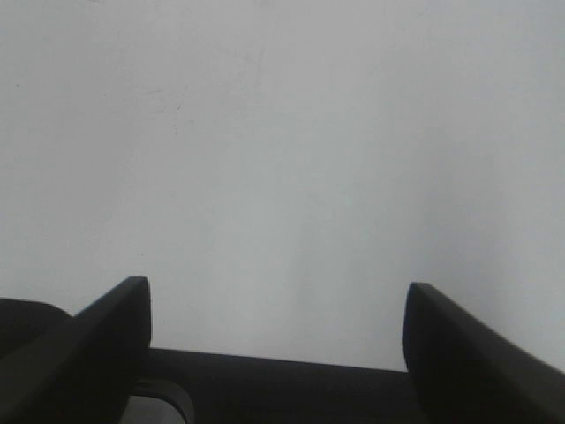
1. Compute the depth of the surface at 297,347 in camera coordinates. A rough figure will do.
34 centimetres
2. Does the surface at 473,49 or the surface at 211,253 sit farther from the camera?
the surface at 473,49
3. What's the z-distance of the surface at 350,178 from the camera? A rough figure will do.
37 centimetres
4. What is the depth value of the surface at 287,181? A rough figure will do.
36 centimetres
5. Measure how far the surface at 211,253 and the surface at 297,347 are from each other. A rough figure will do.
10 centimetres
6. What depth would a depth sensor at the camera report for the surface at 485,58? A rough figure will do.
40 centimetres
